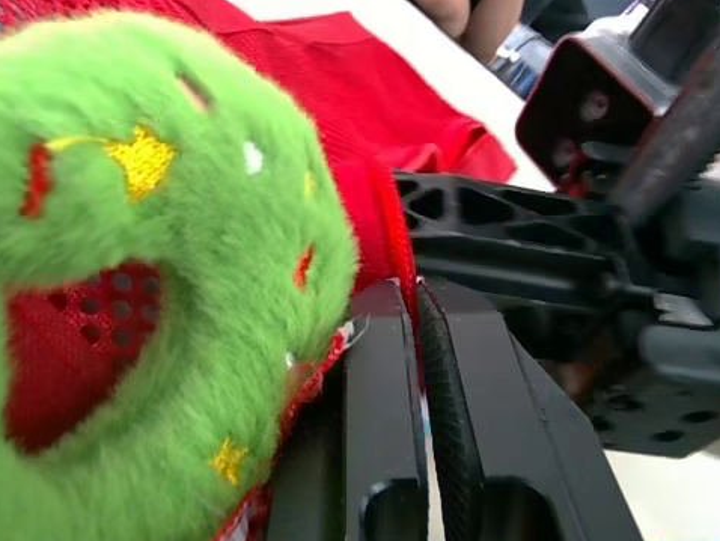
1. Could you estimate how far point (82, 79) is from the camera in millimetres? No need to be exact. Format: JSON
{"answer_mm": 54}
2. quick q: point (305, 146) under 95mm from the cam? Format: JSON
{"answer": true}
3. From this vantage point, how far off is point (595, 419) in millimetres? No need to be exact. Format: JSON
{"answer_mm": 115}
4. How far does the camera sit from point (335, 338) in millimetres? No need to be exact. Format: JSON
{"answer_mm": 72}
5. Depth difference? point (594, 115) vs. point (448, 184). Report lengths in millimetres. No need to be exact. Format: JSON
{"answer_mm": 29}
6. Distance of point (594, 115) relative to point (82, 79) in millimetres? No need to be exact. Format: JSON
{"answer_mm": 123}
